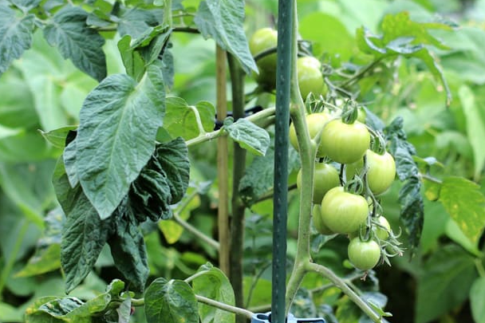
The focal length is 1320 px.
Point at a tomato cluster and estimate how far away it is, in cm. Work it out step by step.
Location: (338, 159)
Edges: (269, 28), (384, 259)
Size in pixels = √((384 − 269)² + (259 − 28)²) = 258 px
True size ≈ 20.9 cm
Depth = focal length × true size / size in pixels = 1320 × 20.9 / 258 = 106.9 cm
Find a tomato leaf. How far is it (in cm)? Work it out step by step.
Location: (116, 136)
Edges: (94, 206), (153, 64)
Size in pixels = √((153 − 94)² + (206 − 64)²) = 154 px
True size ≈ 11.2 cm
Depth = focal length × true size / size in pixels = 1320 × 11.2 / 154 = 96.0 cm
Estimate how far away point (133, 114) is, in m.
0.976
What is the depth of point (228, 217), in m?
1.282
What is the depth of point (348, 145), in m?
1.041
